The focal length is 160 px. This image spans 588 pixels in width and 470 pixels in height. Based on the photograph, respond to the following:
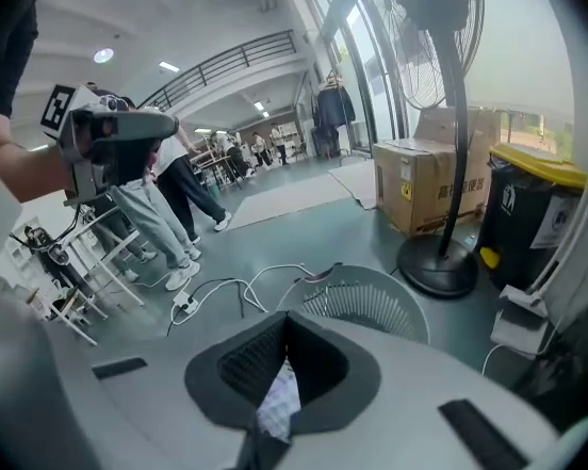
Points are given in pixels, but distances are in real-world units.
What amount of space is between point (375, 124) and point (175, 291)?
3247 mm

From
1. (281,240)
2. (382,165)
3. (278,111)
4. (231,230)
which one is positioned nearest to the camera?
(382,165)

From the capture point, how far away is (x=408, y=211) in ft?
2.508

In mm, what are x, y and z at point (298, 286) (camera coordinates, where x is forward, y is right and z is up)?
(430, 14, -141)

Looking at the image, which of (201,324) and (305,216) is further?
(305,216)

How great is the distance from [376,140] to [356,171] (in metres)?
0.818

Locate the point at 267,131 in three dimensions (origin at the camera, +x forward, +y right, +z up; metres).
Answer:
(5.204, -0.919, 3.768)

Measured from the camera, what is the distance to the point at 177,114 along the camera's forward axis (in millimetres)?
3220

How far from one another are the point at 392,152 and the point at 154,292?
1949mm

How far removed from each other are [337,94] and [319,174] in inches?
55.79

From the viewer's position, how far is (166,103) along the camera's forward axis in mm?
3079

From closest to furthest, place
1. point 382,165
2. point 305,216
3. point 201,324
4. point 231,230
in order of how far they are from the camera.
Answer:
1. point 201,324
2. point 382,165
3. point 305,216
4. point 231,230

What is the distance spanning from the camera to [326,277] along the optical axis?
1.494 ft

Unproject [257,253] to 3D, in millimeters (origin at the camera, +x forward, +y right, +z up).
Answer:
(1138, -265, -132)

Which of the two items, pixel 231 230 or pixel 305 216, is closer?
pixel 305 216

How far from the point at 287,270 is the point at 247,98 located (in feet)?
18.182

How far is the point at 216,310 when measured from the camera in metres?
0.781

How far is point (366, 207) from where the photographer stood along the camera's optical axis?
4.012 ft

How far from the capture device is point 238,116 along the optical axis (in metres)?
4.803

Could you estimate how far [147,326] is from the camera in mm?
741

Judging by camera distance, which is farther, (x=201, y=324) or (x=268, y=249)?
(x=268, y=249)

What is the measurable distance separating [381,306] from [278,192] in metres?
2.000

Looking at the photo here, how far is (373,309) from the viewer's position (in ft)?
1.522
